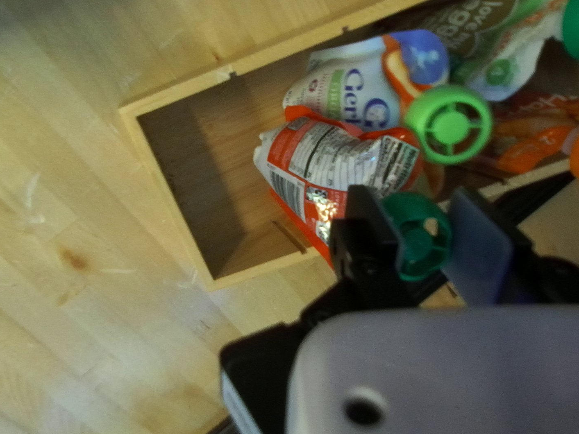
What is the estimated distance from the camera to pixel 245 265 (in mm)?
278

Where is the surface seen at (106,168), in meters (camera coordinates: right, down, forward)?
(-0.124, -0.033, 0.280)

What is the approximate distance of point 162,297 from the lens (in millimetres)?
323

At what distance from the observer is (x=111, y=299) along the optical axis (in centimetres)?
30.9

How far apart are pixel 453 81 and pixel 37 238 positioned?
272 millimetres

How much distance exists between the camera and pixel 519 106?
0.250 meters

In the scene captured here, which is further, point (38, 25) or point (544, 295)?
point (38, 25)

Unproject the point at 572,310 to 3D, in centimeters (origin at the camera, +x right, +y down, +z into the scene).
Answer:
(5.9, 2.0, 9.8)

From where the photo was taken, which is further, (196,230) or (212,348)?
(212,348)

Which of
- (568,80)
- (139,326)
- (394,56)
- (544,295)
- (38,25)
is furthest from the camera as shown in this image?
(139,326)

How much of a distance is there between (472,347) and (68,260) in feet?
0.916

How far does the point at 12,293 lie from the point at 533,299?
30.5 cm

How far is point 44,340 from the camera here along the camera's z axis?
0.987ft

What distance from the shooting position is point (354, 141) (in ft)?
0.655

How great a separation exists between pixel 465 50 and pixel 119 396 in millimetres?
341

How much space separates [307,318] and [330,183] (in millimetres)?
98

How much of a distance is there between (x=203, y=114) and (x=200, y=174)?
0.136 ft

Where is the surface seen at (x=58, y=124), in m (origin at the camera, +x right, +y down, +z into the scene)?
(-0.148, -0.060, 0.261)

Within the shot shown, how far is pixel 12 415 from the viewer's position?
30.9 cm

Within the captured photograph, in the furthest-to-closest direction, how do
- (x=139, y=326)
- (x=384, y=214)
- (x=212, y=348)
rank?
(x=212, y=348), (x=139, y=326), (x=384, y=214)

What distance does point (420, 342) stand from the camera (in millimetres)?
88

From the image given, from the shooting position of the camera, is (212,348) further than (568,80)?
Yes

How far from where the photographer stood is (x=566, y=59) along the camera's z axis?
0.845 feet
